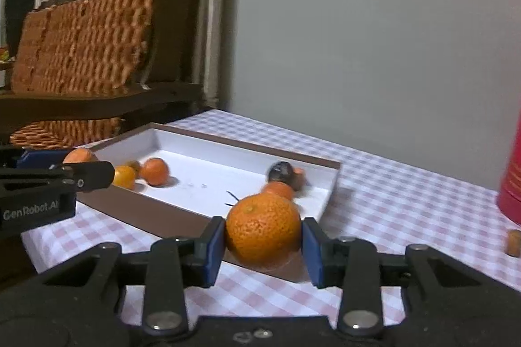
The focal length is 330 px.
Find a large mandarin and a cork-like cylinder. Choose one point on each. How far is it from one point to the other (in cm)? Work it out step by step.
Large mandarin: at (263, 230), depth ≈ 12.7 cm
Cork-like cylinder: at (514, 242), depth ≈ 31.2 cm
Gap across the image ≈ 32.1 cm
Depth gap = 31.2 - 12.7 = 18.5 cm
Total distance = √(gap across the image² + depth gap²) = √(32.1² + 18.5²) = 37.0 cm
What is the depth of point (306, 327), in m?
0.056
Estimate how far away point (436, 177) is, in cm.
54.6
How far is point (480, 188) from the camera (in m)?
0.507
